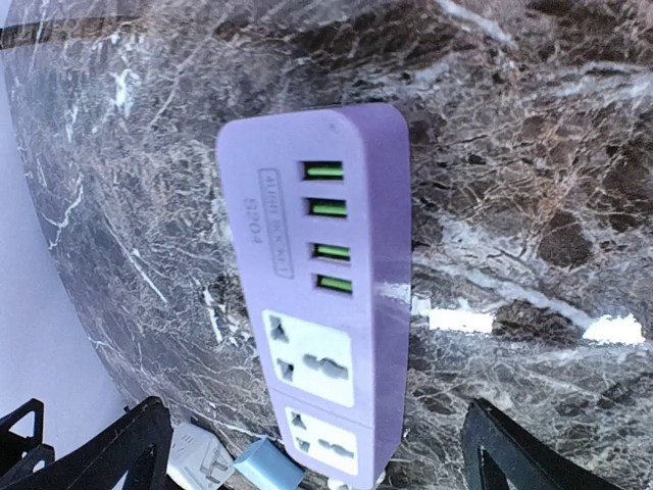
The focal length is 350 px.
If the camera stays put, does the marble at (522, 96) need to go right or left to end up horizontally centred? Left
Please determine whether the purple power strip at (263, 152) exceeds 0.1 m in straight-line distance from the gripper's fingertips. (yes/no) No
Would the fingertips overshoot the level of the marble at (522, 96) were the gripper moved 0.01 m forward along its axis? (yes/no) No
